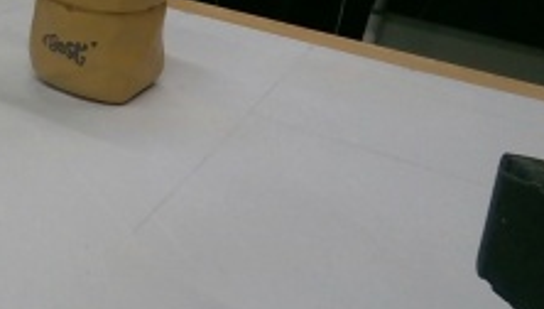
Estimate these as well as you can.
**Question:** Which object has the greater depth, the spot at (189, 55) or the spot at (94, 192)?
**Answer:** the spot at (189, 55)

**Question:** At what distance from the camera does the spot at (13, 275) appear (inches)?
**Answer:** around 7.4in

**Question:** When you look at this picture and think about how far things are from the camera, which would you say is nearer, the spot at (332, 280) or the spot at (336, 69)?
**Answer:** the spot at (332, 280)

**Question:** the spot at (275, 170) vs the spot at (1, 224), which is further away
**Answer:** the spot at (275, 170)

